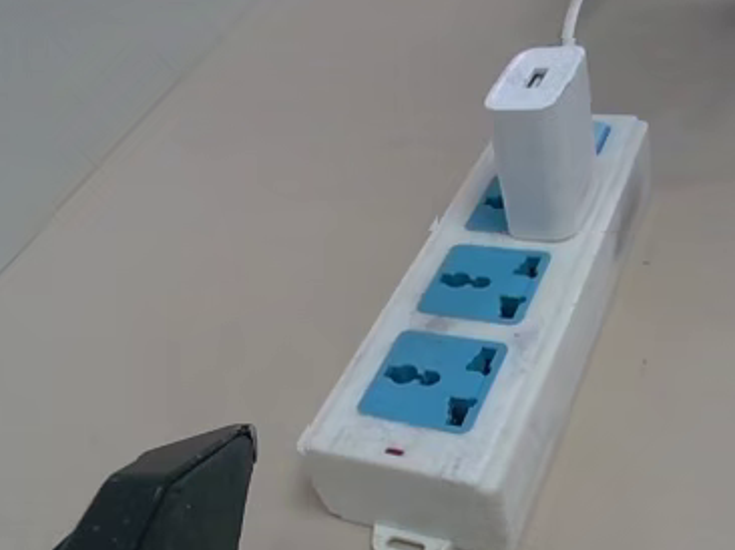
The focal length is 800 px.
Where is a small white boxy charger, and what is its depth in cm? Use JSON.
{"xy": [539, 101], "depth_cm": 21.4}
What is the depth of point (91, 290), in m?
0.336
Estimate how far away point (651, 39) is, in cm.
39.1
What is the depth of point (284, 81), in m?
0.435
